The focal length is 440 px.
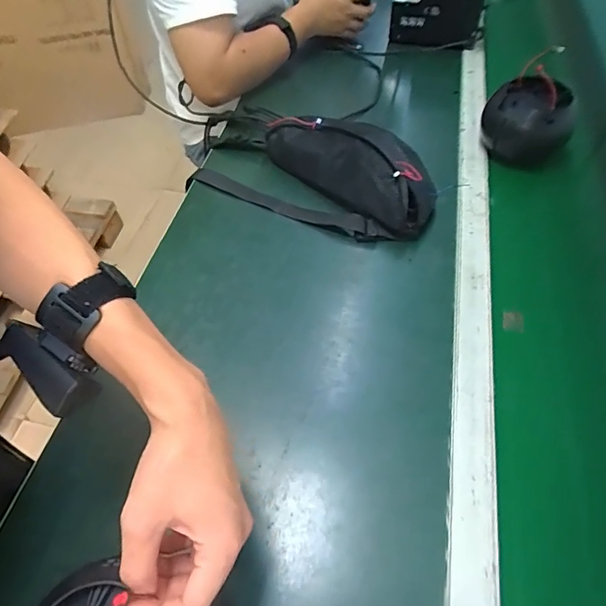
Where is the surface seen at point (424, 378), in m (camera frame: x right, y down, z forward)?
(0.131, 0.081, 0.481)

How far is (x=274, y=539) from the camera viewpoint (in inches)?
15.43

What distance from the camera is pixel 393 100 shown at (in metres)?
0.91

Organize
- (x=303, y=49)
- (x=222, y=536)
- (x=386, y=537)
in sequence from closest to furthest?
1. (x=222, y=536)
2. (x=386, y=537)
3. (x=303, y=49)

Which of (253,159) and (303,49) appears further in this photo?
(303,49)

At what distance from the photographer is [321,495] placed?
41.2 centimetres

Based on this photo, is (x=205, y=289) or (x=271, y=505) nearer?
(x=271, y=505)

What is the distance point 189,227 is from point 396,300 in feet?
0.97

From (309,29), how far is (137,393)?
0.86 m

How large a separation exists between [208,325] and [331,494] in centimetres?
23.6

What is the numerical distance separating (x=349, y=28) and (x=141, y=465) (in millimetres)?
958

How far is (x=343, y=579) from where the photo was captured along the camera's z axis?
1.242 feet

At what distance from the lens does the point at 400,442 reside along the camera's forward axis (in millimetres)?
441

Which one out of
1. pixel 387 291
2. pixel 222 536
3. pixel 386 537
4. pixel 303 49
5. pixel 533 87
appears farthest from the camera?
pixel 303 49

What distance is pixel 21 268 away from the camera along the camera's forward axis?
278mm

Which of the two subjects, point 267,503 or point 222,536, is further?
point 267,503

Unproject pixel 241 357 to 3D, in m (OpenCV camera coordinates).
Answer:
(-0.069, 0.061, 0.503)

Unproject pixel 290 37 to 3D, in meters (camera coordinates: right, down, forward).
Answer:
(-0.023, -0.493, 0.824)

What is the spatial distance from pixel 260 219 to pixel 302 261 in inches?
4.00

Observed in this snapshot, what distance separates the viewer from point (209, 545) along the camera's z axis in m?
0.26

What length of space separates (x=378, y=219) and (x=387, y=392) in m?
0.24

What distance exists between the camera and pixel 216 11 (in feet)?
2.36

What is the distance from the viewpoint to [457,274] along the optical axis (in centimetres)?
55.1
